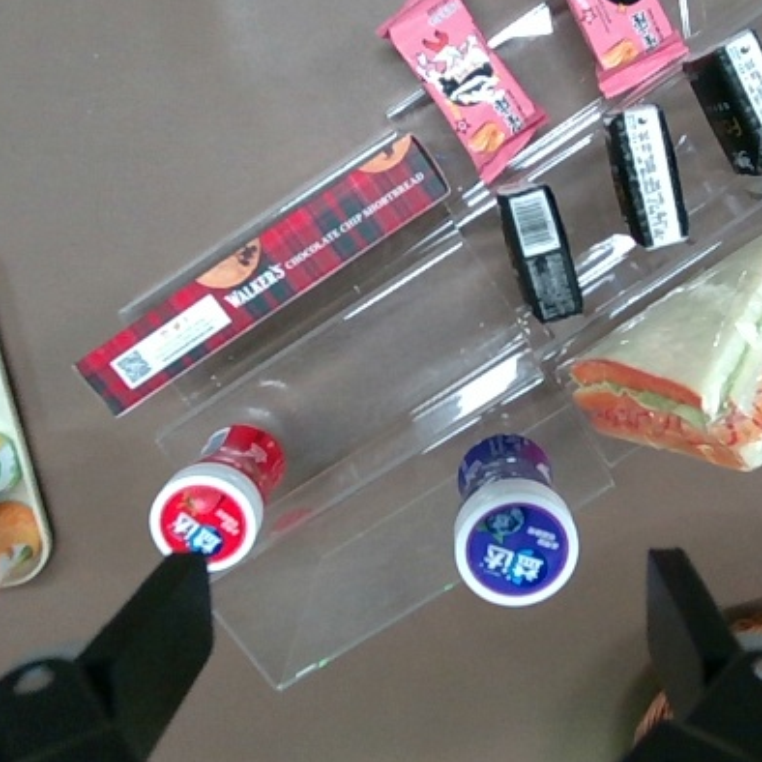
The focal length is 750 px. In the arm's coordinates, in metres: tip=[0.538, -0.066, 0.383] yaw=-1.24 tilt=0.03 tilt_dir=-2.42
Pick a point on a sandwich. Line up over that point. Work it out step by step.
Sandwich: at (703, 378)
Going straight down, the gripper lands at: (464, 291)
Error right in the picture ≈ 0.100 m
Error up in the picture ≈ -0.002 m
Picture right, in the arm's axes = (cos(yaw), sin(yaw)) = (cos(-1.24), sin(-1.24)) = (0.325, -0.946)
Picture up, in the arm's axes = (-sin(yaw), cos(yaw)) = (0.946, 0.325)
Move = error right × picture right + error up × picture up = 0.100 × (0.325, -0.946) + (-0.002) × (0.946, 0.325) = (0.031, -0.095) m
New position = tip + move = (0.538, -0.066) + (0.031, -0.095) = (0.569, -0.161) m
Distance to move = √(0.031² + (-0.095)²) = 0.100 m
Lined up to begin with (within 0.02 m)? 0.100 ≥ 0.02, so no
